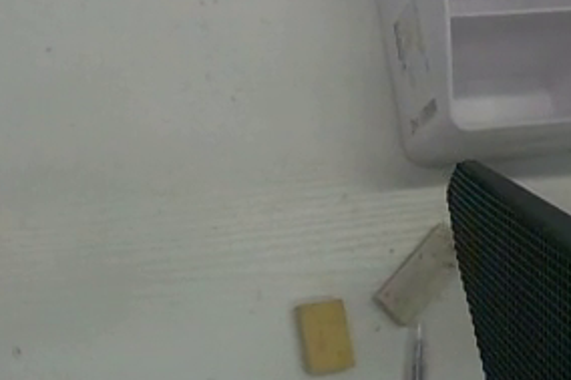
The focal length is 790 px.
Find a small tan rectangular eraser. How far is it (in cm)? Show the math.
Position in the image: (324, 324)
Edges: (319, 303), (331, 372)
Size in the image = √((331 - 319)² + (372 - 303)²) = 70 px
True size ≈ 3.2 cm
Distance = focal length × true size / size in the image = 790 × 3.2 / 70 = 36.1 cm
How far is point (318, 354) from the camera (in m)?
0.37
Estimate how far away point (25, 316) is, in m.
0.37
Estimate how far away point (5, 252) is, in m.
0.38
